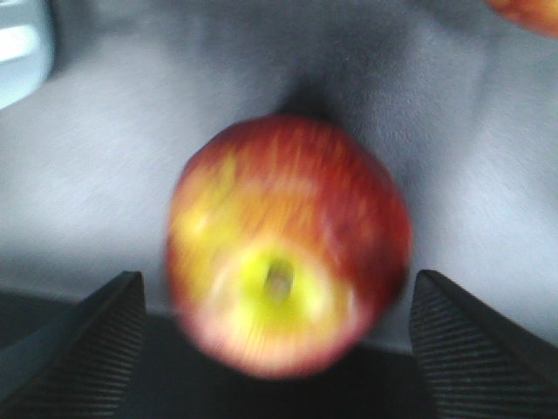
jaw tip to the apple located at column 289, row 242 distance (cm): 3.1
